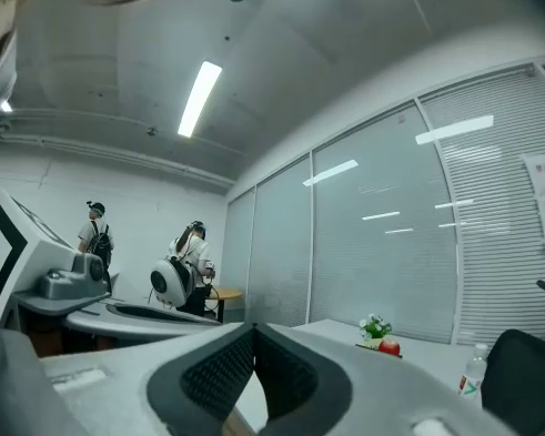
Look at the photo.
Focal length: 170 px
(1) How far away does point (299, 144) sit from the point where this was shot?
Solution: Approximately 212 centimeters
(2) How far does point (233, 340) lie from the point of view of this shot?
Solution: Approximately 7 centimeters
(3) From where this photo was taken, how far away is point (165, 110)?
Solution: Approximately 254 centimeters
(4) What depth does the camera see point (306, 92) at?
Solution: Approximately 222 centimeters
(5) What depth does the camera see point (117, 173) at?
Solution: Approximately 257 centimeters
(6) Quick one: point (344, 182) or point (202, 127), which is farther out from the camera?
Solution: Point (202, 127)
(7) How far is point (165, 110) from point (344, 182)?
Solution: Approximately 329 centimeters
